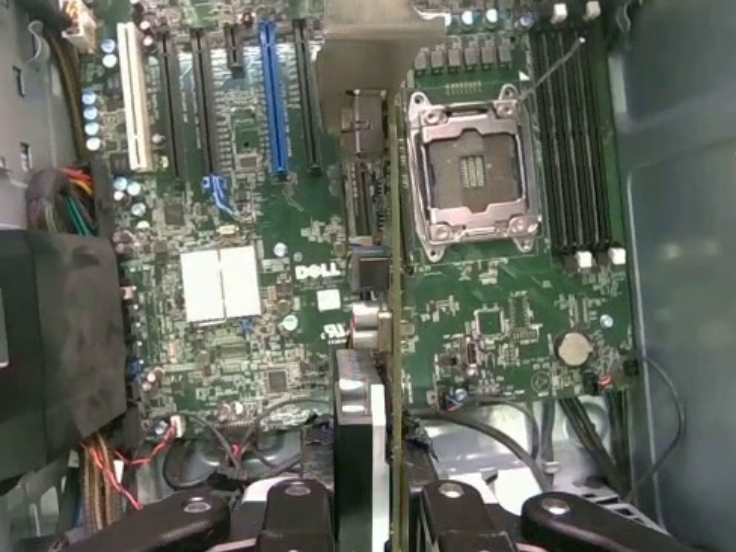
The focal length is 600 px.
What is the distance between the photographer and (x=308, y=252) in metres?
0.359

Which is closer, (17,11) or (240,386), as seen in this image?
(17,11)

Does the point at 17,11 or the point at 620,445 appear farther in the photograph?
the point at 620,445

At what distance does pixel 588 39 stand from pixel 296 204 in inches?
8.10

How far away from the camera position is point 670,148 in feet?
1.060

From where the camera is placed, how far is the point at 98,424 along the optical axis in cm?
28.9

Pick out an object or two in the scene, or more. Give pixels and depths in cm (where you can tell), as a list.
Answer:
- gpu (373,349)
- processor socket (471,172): 36.3 cm

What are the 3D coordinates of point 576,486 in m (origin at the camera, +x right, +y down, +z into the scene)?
(0.134, 0.135, 0.391)

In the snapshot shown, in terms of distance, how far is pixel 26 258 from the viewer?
233 mm

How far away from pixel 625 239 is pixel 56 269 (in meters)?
0.319

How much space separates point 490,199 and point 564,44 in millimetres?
106

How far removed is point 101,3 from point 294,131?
0.140 metres

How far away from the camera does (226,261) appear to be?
1.142ft

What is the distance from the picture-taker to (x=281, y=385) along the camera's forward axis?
359 millimetres

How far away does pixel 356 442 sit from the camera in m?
0.137

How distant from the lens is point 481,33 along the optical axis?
36.3 centimetres

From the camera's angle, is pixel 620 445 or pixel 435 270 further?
pixel 620 445

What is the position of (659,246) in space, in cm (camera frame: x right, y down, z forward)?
(16.4, -1.7, 34.1)
